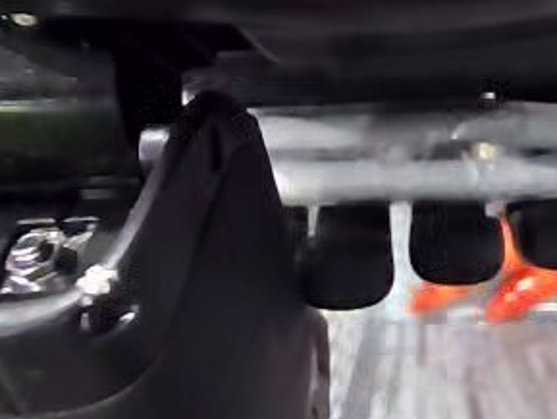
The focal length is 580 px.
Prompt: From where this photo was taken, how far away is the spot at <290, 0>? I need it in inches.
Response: 2.2 inches.

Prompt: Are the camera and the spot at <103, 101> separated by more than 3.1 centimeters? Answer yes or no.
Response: Yes.

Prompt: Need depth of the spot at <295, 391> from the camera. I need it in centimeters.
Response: 9.5 centimeters.

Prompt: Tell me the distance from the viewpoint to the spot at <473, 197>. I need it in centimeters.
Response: 9.8 centimeters.

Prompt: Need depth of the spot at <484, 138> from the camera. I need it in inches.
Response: 3.7 inches.

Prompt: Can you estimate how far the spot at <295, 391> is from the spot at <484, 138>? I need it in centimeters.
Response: 5.2 centimeters.

